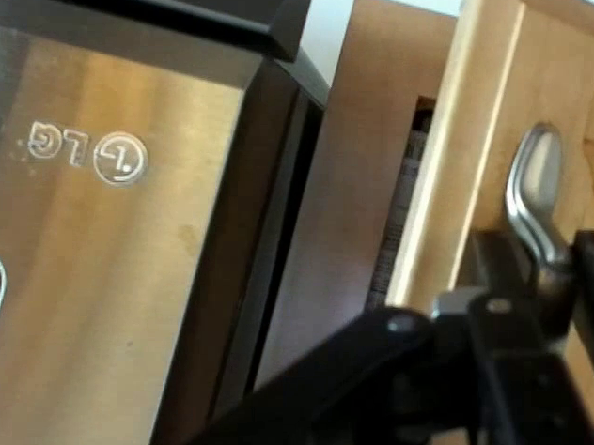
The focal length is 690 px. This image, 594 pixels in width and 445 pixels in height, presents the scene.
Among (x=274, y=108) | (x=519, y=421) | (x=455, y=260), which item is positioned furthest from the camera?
(x=274, y=108)

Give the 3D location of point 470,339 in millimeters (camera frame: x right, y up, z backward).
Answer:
(30, -21, -118)

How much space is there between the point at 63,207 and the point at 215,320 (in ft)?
0.211

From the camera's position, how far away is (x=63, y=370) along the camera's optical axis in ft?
0.789

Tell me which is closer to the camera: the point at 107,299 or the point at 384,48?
the point at 107,299

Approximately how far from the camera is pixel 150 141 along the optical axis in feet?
0.784

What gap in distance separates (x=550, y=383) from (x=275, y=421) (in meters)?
0.039

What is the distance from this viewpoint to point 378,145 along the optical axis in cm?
32.3

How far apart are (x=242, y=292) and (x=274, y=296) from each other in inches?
1.99

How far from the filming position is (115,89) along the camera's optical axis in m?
0.242

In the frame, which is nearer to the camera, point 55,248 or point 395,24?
point 55,248

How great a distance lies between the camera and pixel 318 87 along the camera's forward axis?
1.157 ft

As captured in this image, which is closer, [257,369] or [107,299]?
[107,299]

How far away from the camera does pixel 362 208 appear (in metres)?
0.323

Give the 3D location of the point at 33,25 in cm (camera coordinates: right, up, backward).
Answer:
(-8.5, 6.5, -24.8)

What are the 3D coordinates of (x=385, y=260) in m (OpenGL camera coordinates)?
(0.041, -0.018, -0.319)

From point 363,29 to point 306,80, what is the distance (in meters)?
0.037

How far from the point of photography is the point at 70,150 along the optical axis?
243 mm

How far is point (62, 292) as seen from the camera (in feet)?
0.791

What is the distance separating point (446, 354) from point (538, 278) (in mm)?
47

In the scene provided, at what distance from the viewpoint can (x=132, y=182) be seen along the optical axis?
0.784 feet

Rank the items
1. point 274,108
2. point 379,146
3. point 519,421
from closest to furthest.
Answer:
point 519,421 < point 274,108 < point 379,146

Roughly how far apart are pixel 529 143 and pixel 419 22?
162 millimetres
